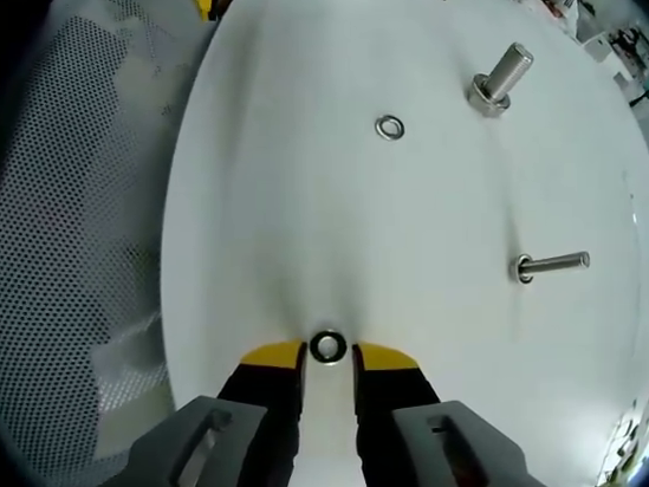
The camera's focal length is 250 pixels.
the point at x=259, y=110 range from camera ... 6 inches
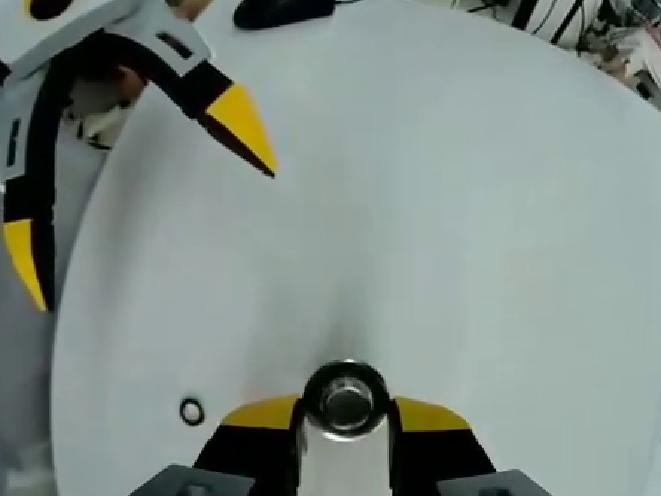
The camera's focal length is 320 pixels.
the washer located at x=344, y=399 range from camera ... 4 inches
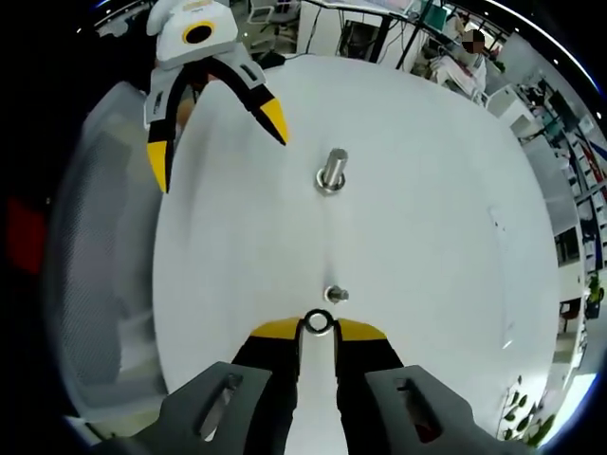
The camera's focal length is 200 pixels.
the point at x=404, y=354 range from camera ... 8 inches
